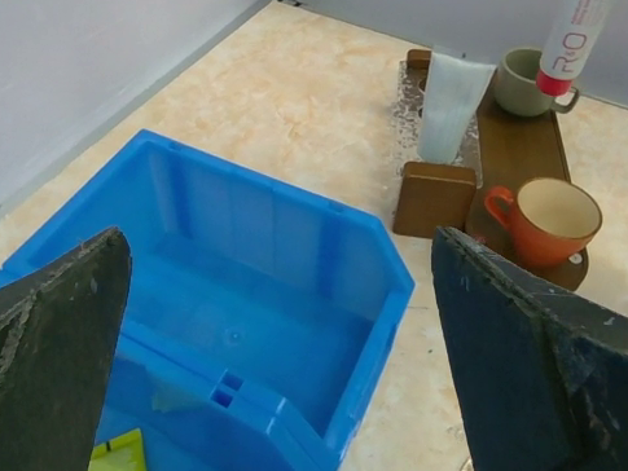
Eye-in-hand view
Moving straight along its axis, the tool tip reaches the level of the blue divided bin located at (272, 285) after 5.9 in.
